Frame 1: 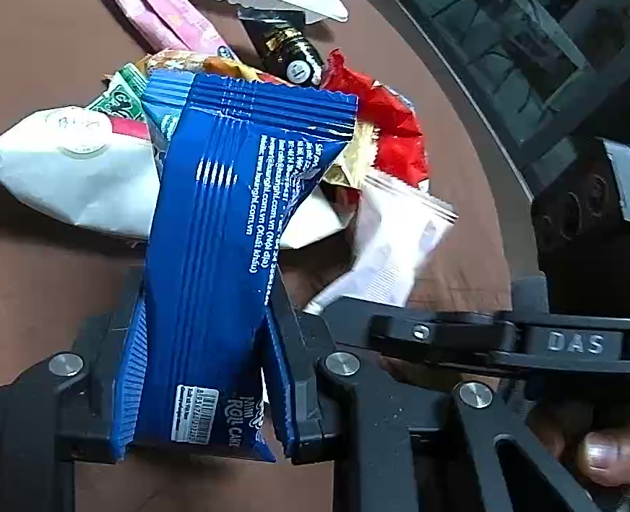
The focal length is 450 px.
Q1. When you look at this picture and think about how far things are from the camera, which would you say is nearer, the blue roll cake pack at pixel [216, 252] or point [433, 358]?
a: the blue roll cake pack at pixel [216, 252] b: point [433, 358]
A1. a

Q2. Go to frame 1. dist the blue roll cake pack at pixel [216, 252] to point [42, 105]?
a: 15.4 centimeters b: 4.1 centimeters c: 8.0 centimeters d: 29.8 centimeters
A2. a

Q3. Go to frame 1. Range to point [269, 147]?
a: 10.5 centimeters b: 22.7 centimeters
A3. a

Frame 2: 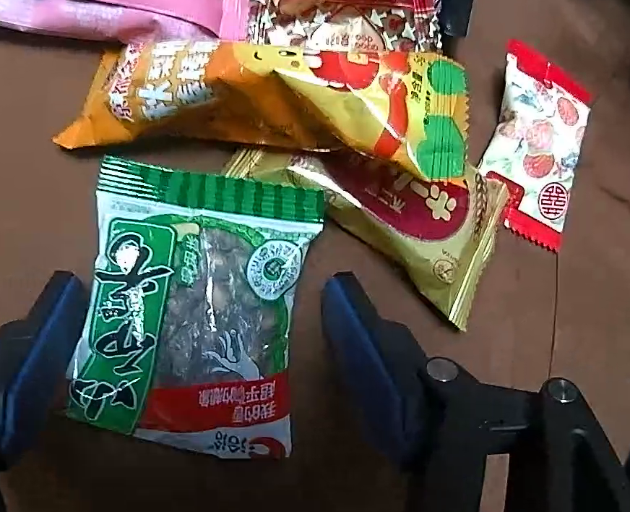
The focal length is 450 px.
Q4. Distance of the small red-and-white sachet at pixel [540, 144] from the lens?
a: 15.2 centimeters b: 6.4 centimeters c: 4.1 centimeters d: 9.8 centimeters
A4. a

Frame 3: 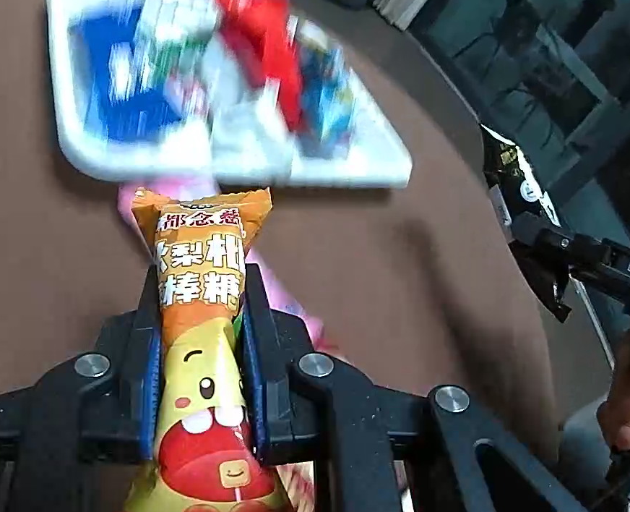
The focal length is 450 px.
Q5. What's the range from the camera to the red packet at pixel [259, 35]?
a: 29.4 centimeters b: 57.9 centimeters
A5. a

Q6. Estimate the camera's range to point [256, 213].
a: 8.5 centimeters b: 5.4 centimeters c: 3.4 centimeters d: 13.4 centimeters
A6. d

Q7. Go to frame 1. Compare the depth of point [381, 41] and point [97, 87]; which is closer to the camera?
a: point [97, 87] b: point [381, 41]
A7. a

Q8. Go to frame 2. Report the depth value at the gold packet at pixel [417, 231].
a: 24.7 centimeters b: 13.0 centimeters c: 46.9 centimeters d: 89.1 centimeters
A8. b

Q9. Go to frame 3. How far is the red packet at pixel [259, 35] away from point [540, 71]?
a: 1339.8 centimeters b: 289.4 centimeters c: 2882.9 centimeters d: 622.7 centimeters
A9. b

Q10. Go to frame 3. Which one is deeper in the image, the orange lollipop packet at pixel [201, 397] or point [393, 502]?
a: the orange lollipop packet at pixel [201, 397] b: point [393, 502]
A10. a

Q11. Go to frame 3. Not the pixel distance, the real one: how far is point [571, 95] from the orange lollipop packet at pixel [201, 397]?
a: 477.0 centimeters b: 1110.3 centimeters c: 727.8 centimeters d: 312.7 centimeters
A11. d

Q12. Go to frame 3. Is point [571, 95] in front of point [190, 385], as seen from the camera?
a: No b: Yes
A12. a

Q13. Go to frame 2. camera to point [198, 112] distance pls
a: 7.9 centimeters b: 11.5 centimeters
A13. b

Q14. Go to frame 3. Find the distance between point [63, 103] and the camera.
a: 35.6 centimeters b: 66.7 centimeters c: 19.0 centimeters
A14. c

